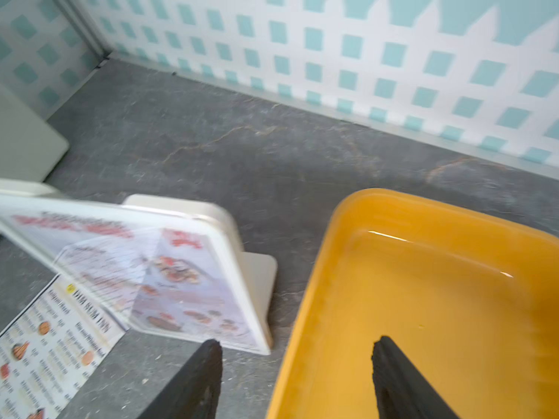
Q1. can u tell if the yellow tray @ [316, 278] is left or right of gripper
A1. right

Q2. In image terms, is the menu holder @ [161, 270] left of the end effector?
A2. yes

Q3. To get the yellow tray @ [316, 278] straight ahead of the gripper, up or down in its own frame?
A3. down

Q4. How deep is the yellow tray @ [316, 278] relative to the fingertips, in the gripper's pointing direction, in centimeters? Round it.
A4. 13 centimeters

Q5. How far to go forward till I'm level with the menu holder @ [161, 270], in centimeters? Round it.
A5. 7 centimeters

